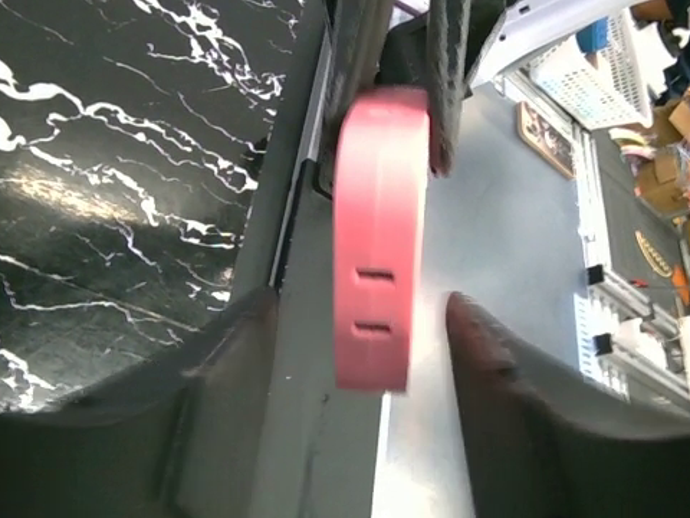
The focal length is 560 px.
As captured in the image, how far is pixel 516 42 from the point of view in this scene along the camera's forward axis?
443mm

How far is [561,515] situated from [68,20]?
1.557ft

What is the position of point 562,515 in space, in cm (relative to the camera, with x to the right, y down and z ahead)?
(2.4, 2.8, 6.2)

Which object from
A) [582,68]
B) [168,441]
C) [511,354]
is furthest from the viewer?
[582,68]

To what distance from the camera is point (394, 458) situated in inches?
19.33

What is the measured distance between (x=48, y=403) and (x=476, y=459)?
1.013 feet

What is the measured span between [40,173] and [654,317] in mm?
902

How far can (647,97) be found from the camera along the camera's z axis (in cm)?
100.3

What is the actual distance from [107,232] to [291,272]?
5.90 inches

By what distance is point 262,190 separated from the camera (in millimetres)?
491

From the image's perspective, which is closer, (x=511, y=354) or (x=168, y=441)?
(x=168, y=441)

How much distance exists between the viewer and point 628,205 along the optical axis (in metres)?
3.411

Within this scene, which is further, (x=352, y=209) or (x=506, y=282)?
(x=506, y=282)

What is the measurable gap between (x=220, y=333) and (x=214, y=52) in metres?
0.451

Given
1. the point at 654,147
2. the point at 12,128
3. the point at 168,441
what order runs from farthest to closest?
the point at 654,147 > the point at 12,128 > the point at 168,441

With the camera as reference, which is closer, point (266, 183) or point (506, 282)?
point (266, 183)

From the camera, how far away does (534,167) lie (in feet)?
2.752

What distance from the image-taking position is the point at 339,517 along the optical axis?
0.437 meters

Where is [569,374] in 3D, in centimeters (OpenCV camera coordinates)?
(3.6, 1.9, 8.9)

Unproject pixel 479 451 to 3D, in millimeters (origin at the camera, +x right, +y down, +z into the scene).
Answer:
(25, 35, 103)

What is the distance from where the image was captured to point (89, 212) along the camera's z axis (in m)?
0.387

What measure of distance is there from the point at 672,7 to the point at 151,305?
1.461 meters

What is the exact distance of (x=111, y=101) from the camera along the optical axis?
422mm
